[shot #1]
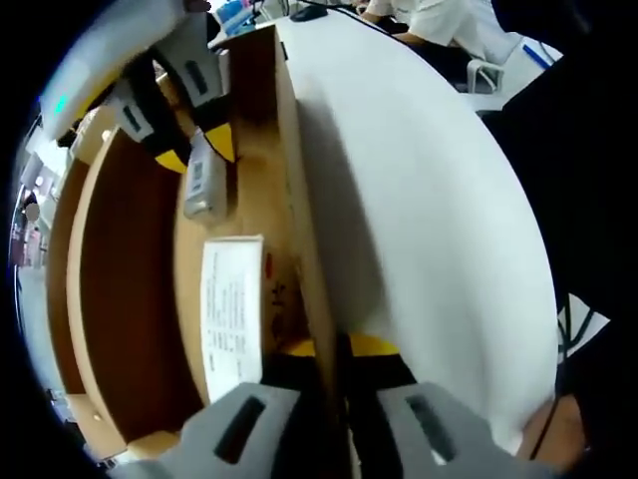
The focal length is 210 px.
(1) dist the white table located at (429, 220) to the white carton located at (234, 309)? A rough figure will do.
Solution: 14cm
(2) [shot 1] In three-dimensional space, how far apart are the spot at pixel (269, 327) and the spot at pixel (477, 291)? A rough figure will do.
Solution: 14cm
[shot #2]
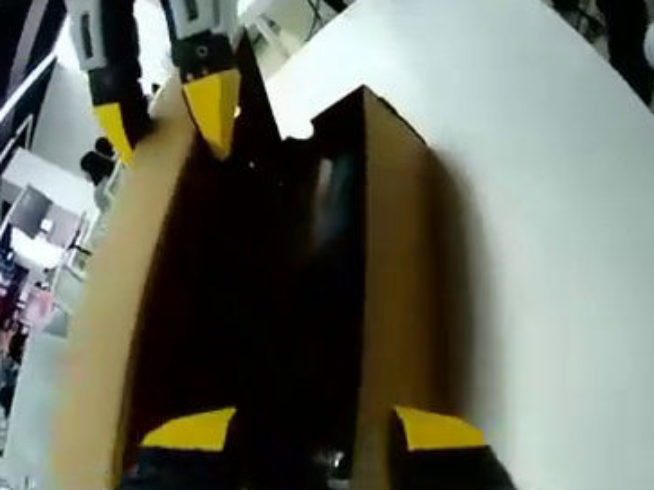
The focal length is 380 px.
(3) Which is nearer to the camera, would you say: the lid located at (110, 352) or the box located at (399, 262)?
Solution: the lid
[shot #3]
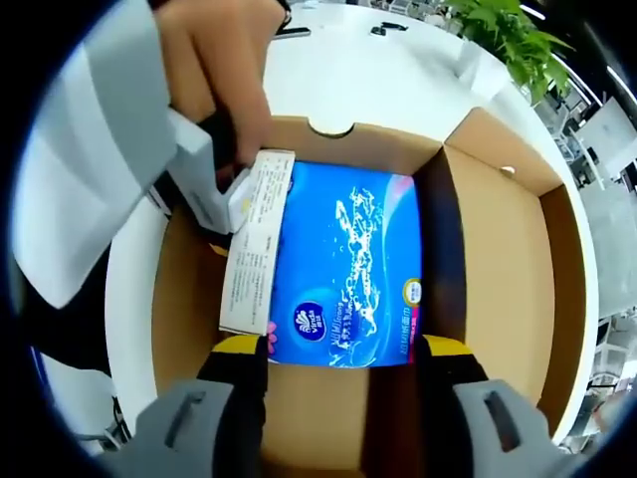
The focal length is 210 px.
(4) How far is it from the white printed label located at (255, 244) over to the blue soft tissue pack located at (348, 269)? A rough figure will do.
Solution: 5cm
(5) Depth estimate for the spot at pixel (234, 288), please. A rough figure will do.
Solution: 10cm
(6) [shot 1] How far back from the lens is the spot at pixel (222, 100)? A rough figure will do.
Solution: 10cm
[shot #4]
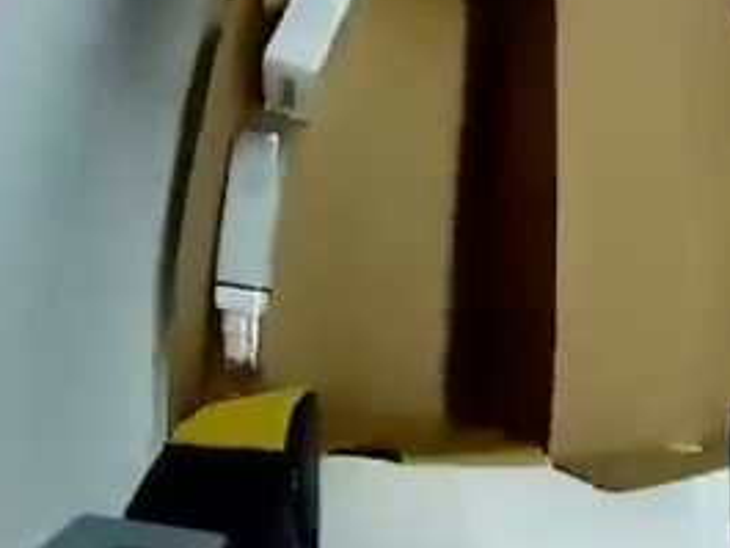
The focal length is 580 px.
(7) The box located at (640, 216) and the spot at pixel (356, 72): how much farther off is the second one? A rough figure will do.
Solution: 8cm
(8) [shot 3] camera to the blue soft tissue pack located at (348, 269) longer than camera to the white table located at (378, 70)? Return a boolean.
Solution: false
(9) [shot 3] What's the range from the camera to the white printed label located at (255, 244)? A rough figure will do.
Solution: 11cm
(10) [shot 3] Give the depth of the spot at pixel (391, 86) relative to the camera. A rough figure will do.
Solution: 28cm
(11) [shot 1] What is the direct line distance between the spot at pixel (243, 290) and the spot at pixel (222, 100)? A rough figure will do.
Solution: 12cm
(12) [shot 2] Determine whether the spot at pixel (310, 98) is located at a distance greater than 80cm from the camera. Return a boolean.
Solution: false
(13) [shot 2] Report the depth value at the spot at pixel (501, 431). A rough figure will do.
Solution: 19cm
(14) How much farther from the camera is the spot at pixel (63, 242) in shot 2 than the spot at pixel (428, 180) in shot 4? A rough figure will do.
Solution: 249cm
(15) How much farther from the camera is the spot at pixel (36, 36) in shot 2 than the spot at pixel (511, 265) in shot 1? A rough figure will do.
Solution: 300cm
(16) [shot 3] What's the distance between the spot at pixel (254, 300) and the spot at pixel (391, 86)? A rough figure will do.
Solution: 38cm
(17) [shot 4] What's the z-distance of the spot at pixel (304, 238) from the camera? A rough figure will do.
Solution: 32cm
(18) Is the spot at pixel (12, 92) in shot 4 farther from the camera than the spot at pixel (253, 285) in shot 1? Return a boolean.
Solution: true
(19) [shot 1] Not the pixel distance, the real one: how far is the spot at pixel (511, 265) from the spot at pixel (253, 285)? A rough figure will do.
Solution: 19cm
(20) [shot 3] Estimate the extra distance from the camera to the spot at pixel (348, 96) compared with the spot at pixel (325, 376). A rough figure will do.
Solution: 10cm
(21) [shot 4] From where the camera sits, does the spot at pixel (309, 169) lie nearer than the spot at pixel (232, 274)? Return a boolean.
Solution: false
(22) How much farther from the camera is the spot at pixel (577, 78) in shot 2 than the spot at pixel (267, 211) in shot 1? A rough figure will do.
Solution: 9cm
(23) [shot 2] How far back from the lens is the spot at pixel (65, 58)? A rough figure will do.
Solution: 386cm
